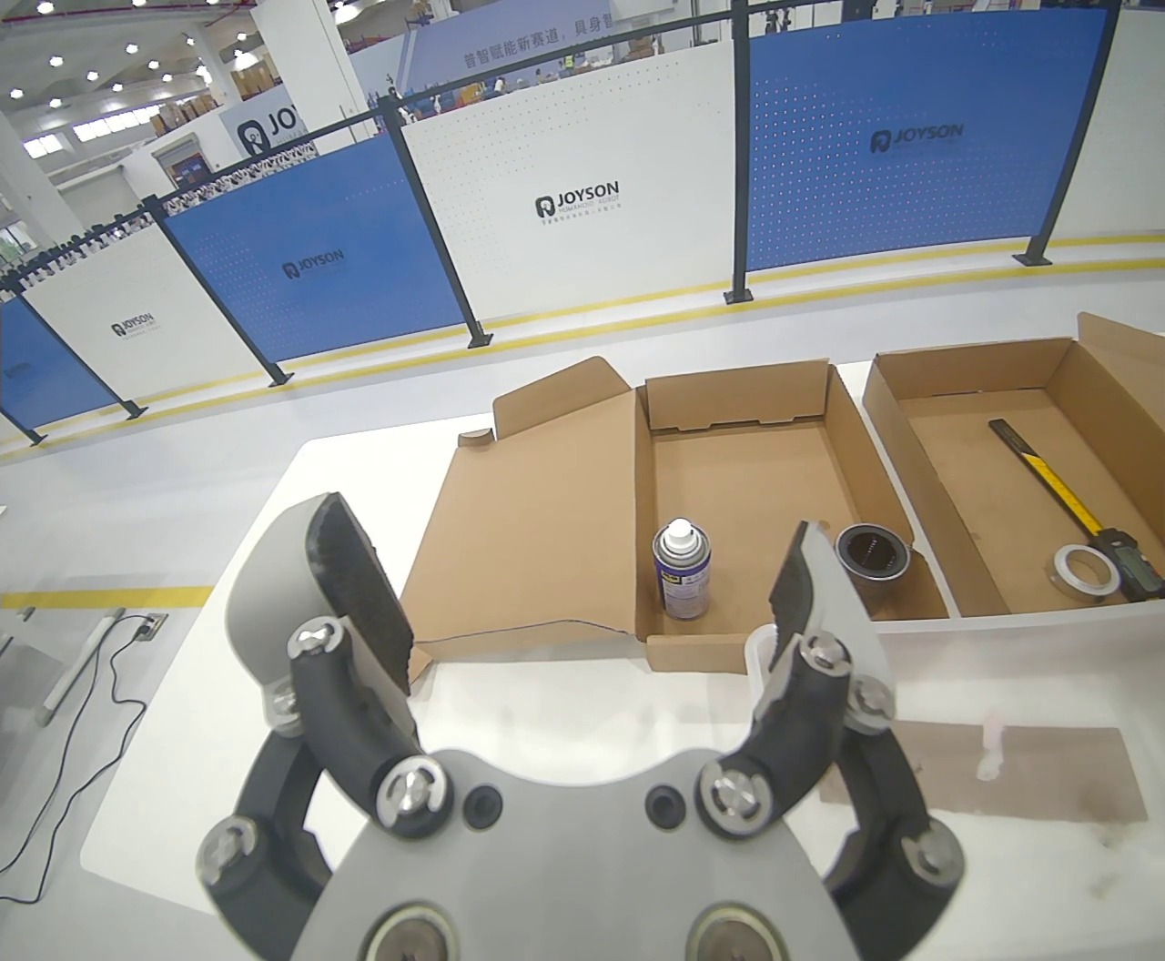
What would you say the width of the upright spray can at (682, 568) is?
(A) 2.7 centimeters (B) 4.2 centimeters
(B) 4.2 centimeters
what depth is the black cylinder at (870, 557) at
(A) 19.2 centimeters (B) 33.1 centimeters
(B) 33.1 centimeters
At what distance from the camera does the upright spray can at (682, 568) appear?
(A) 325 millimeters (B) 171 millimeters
(A) 325 millimeters
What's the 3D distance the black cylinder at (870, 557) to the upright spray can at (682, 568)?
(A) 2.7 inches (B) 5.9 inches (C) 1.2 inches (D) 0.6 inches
(B) 5.9 inches
